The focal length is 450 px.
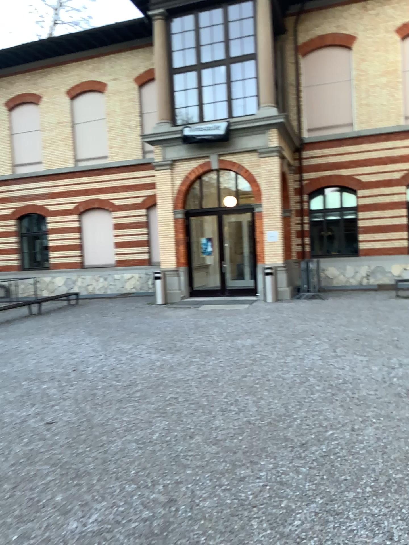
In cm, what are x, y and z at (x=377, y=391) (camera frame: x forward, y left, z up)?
(476, -183, -132)

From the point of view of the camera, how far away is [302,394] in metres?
4.82

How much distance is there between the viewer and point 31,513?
2916mm

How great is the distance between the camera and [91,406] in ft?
15.6

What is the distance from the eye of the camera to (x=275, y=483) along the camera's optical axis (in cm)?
309

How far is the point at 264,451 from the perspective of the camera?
11.7 ft

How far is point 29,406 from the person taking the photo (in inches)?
192

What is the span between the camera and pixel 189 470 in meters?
3.35

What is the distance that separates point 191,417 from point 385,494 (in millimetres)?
1968

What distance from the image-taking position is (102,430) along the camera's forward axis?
418cm

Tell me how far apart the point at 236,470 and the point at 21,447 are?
6.35 ft

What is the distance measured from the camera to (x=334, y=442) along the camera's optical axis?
364cm

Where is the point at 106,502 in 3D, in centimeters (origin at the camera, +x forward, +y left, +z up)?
(299, 65, -157)

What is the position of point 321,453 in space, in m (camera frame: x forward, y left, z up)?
(3.47, -0.91, -1.44)
